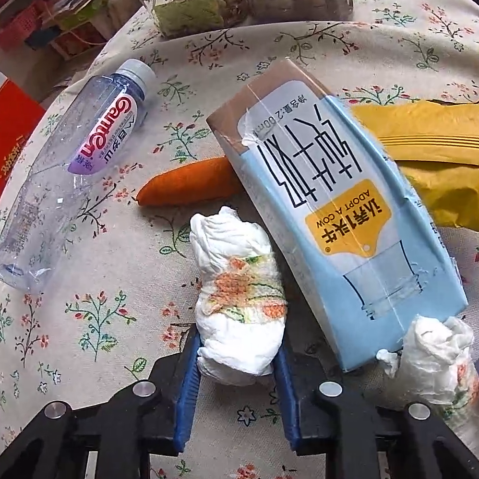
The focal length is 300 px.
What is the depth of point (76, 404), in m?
0.15
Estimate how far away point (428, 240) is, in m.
0.08
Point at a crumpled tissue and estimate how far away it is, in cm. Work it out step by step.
Location: (236, 303)
Endpoints: (198, 297), (284, 293)
Size in pixels = sqrt((284 - 198)^2 + (297 - 293)^2) = 86 px
Physical size ≈ 3.2 cm
Depth = focal length * physical size / size in pixels = 300 * 3.2 / 86 = 11.2 cm
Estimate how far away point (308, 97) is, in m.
0.10
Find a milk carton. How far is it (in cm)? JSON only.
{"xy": [340, 216], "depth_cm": 9.5}
